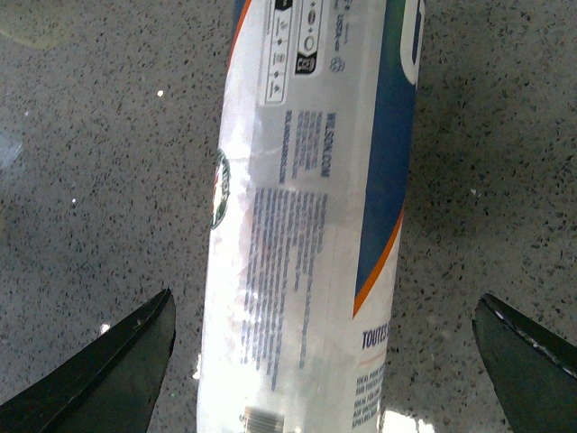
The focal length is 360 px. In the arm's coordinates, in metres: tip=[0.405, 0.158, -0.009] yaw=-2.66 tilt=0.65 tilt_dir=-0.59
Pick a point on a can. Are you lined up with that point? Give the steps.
Can: at (306, 226)
Spot straight below the gripper: (327, 294)
Gap right in the image ≈ -0.006 m
Gap up in the image ≈ 0.021 m
Image right, in the arm's axes = (cos(yaw), sin(yaw)) = (cos(-2.66), sin(-2.66)) = (-0.886, -0.463)
Image up, in the arm's axes = (-sin(yaw), cos(yaw)) = (0.463, -0.886)
Move = gap right * image right + gap up * image up = -0.006 * (-0.886, -0.463) + 0.021 * (0.463, -0.886) = (0.015, -0.016) m
Goal = tip + move = (0.405, 0.158) + (0.015, -0.016) = (0.420, 0.142) m
Distance to move = sqrt(0.015^2 + (-0.016)^2) = 0.022 m
Lined up (within 0.02 m)? 0.022 >= 0.02, so no
